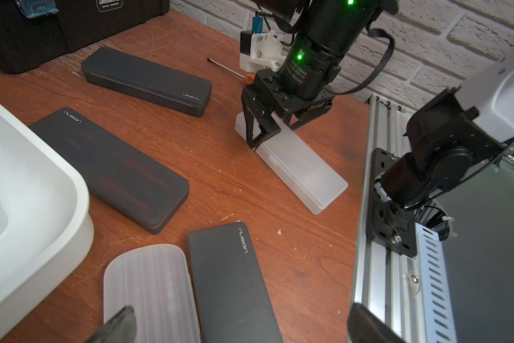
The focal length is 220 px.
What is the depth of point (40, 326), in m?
0.186
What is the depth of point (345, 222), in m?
0.319
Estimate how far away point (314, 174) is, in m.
0.325
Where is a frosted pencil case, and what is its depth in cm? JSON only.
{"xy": [303, 171], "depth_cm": 32.4}
